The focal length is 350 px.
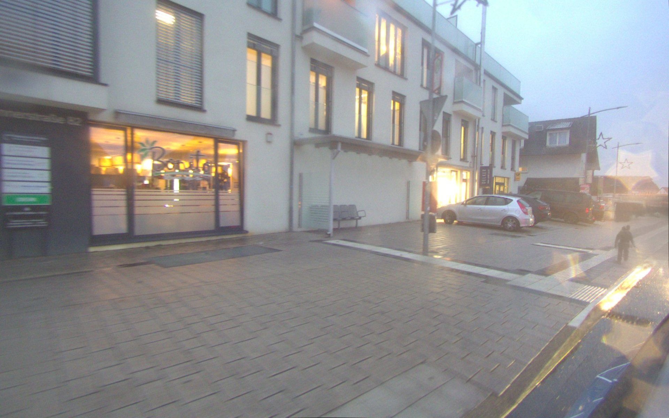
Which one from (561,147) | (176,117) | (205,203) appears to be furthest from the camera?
(561,147)

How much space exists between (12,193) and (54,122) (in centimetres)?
152

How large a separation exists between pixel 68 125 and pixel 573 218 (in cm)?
2489

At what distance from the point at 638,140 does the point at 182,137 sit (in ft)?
163

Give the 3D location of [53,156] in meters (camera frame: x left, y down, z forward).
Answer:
(5.56, -0.93, 6.96)

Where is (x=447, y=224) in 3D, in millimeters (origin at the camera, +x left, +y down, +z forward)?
(-5201, 833, 15304)

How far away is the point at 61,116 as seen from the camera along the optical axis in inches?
277

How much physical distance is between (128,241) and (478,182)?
19736 millimetres

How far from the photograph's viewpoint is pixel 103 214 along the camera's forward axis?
7.85 metres

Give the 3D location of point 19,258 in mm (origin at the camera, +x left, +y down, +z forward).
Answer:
(5952, 989, 6631)

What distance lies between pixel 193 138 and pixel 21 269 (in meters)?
5.27

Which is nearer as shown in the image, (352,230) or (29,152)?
(29,152)

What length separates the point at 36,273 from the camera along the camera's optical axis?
5.56 m

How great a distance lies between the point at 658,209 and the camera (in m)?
54.1

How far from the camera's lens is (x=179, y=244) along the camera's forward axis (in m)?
8.81

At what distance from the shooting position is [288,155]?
11352 mm

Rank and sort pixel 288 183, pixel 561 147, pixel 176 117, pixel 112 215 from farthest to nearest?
pixel 561 147 → pixel 288 183 → pixel 176 117 → pixel 112 215

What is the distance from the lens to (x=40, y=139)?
6.73 meters

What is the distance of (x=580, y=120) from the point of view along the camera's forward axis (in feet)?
127

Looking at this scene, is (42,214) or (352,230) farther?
(352,230)

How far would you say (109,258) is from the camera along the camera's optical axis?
22.8ft

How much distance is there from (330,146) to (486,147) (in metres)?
17.0
